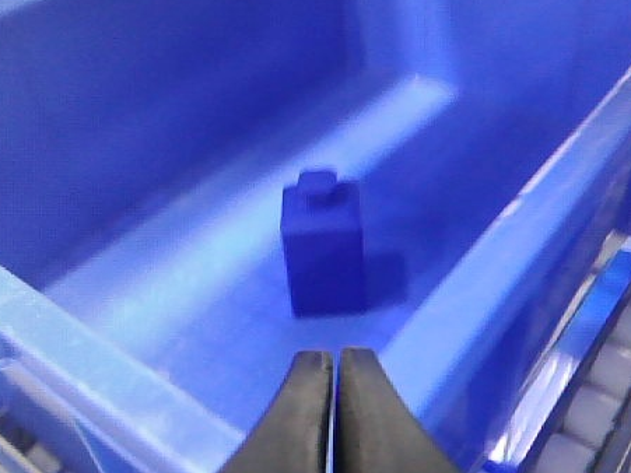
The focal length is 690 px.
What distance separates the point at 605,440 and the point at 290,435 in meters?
0.35

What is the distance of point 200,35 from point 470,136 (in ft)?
0.71

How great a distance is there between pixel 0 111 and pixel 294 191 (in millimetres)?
176

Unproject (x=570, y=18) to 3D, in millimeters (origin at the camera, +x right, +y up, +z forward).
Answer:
(180, 154, 484)

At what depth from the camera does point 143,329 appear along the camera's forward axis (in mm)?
413

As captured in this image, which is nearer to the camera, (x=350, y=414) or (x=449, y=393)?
(x=350, y=414)

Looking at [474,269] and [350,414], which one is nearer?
[350,414]

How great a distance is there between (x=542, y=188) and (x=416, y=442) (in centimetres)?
16.8

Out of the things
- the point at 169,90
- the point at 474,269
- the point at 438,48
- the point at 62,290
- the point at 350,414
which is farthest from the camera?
the point at 438,48

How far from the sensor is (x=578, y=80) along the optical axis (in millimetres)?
502

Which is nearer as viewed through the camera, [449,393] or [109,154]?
[449,393]

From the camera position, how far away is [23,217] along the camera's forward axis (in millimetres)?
442

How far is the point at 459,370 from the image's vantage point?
0.18 m

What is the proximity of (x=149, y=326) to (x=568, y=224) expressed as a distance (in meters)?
0.27

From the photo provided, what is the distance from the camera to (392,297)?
1.356ft

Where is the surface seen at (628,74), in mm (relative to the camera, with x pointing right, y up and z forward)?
(131, 68, 287)

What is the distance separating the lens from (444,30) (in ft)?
1.82

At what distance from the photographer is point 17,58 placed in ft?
1.33

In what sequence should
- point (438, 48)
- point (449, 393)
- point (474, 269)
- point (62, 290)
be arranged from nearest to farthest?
point (449, 393) < point (474, 269) < point (62, 290) < point (438, 48)

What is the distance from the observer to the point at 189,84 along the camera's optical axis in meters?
0.51

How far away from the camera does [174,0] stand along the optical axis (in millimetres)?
476

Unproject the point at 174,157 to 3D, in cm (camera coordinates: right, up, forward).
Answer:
(-10.5, 5.9, 52.2)

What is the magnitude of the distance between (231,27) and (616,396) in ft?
1.20
